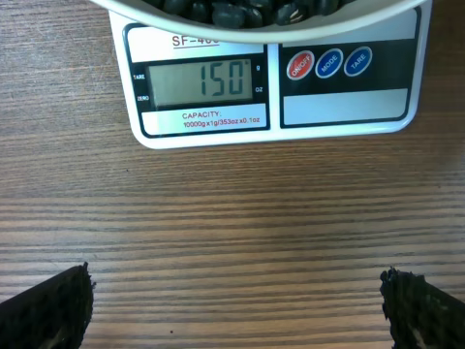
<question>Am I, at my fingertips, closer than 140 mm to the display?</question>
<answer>yes</answer>
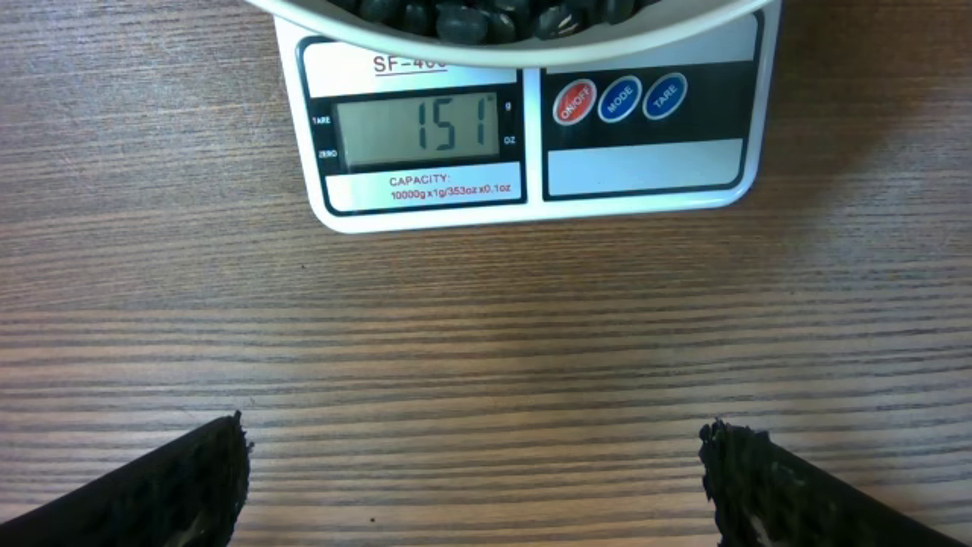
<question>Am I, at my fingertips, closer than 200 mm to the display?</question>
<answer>yes</answer>
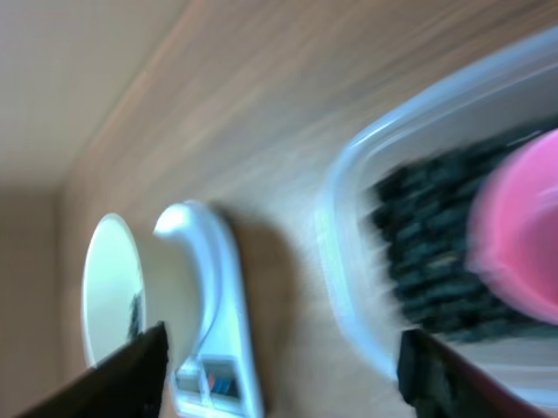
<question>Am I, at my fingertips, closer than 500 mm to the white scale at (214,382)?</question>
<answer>yes</answer>
